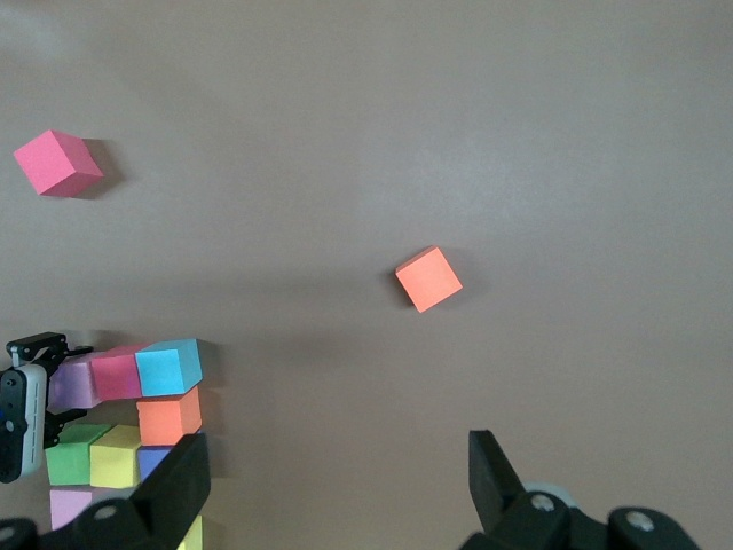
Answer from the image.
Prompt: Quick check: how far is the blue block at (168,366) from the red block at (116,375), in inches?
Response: 3

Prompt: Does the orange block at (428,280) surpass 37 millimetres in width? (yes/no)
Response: yes

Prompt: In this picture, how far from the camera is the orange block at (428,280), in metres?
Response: 0.55

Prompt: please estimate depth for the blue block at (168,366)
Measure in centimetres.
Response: 58

